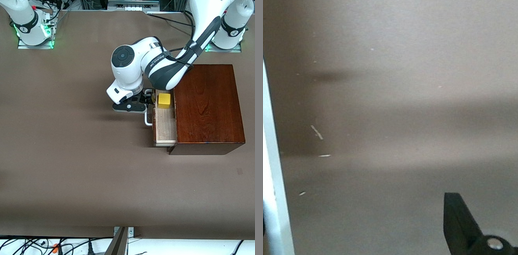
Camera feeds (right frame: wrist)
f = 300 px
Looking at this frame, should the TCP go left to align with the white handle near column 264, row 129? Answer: yep
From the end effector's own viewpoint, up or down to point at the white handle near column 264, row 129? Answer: up
